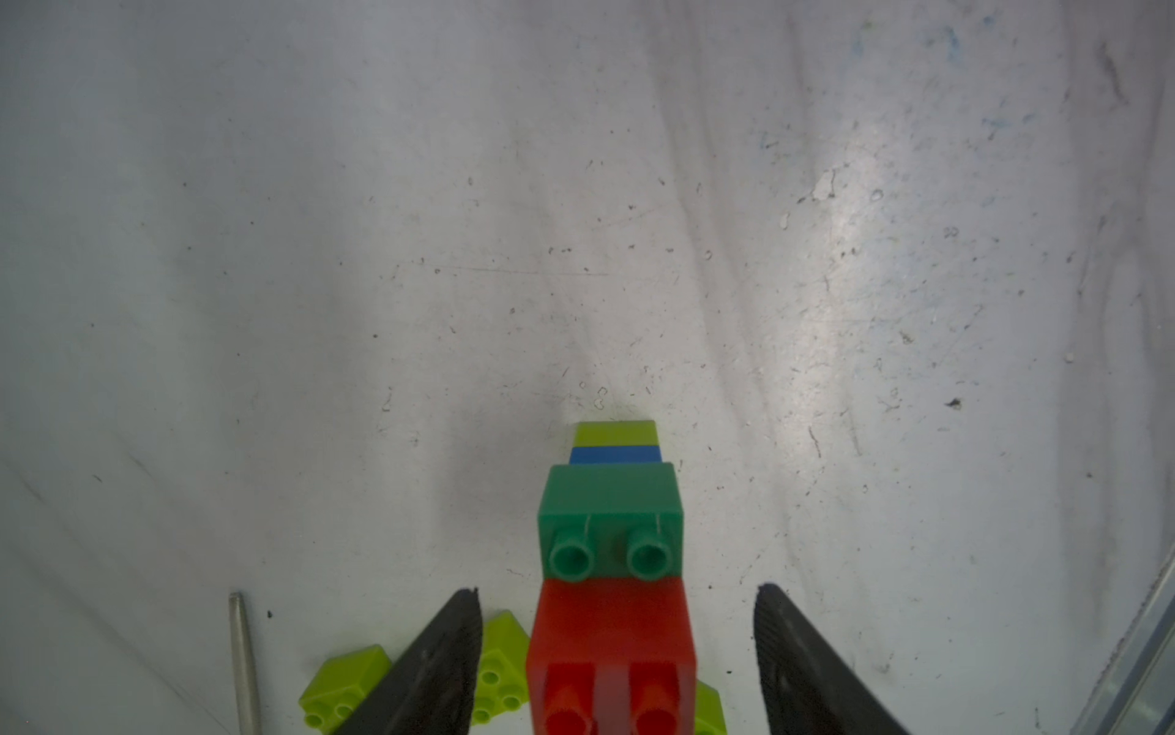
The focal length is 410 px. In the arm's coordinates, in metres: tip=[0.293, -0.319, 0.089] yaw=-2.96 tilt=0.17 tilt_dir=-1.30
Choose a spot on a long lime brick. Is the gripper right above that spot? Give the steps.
Long lime brick: pixel (593, 432)
Going straight down, the gripper lands at: (608, 603)
Offset right in the image: about -0.005 m
Offset up in the image: about 0.009 m
Image right, in the arm's axes = (cos(yaw), sin(yaw)) = (cos(-2.96), sin(-2.96)) = (-0.984, -0.181)
Image up, in the arm's axes = (-sin(yaw), cos(yaw)) = (0.181, -0.984)
Move = offset right * image right + offset up * image up = -0.005 * (-0.984, -0.181) + 0.009 * (0.181, -0.984) = (0.007, -0.008) m
New position = tip + move = (0.293, -0.319) + (0.007, -0.008) = (0.300, -0.327) m
Length of the move = sqrt(0.007^2 + (-0.008)^2) = 0.011 m
Lined up (within 0.02 m)? 0.011 < 0.02, so yes
